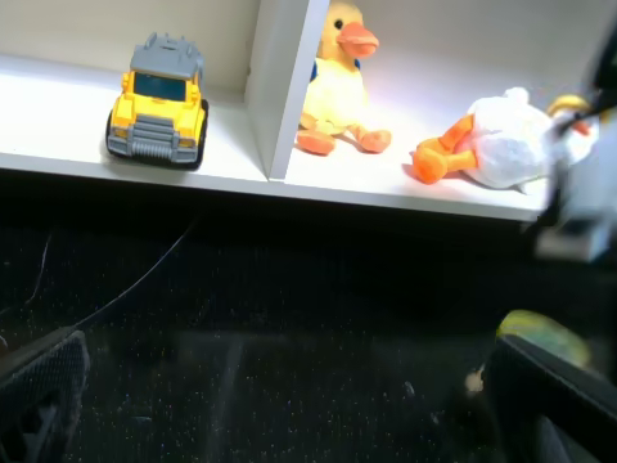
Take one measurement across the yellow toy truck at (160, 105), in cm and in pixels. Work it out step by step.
Actual size ~ 8.3 cm
Endpoints: (151, 162), (171, 39)
Size in the image = sqrt((171 - 151)**2 + (162 - 39)**2) = 125 px
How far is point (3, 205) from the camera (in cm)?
35.6
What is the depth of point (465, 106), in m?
0.45
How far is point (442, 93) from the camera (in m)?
0.44
